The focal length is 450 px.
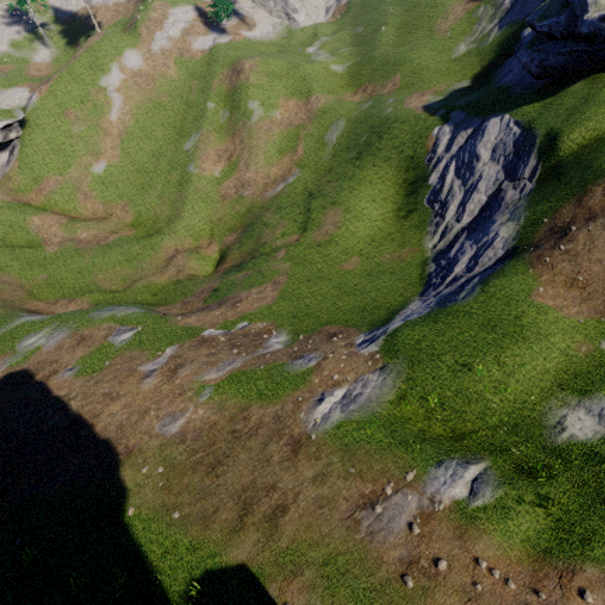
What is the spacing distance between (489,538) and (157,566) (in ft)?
38.8

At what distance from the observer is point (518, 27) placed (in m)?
41.0

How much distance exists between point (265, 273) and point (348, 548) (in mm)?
24634

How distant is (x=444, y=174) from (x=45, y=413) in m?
31.6

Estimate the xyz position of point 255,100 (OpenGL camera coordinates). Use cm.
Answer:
(-589, 2575, -5488)

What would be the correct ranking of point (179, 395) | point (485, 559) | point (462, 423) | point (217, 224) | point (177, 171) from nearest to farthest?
point (485, 559)
point (462, 423)
point (179, 395)
point (217, 224)
point (177, 171)

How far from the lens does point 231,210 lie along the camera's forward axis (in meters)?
50.4

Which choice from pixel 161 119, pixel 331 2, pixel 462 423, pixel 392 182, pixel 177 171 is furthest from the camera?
pixel 331 2

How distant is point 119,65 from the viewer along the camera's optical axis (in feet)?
200

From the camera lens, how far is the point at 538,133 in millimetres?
28089

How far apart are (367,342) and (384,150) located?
2465 cm

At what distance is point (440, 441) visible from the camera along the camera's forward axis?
18.3m

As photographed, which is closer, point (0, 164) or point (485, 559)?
point (485, 559)

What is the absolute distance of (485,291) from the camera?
74.0 ft

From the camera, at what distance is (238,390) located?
24279 millimetres

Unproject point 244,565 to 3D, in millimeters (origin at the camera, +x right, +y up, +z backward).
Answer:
(-1834, -8717, -16784)

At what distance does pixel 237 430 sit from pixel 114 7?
75.0m

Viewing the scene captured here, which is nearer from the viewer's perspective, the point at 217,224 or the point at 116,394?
the point at 116,394

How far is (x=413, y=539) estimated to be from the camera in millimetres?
15125

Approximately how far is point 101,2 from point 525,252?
78.1 meters

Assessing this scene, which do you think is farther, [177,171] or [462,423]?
[177,171]

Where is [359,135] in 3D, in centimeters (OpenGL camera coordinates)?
(611, 1808, -4591)

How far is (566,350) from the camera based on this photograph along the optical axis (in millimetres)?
18369
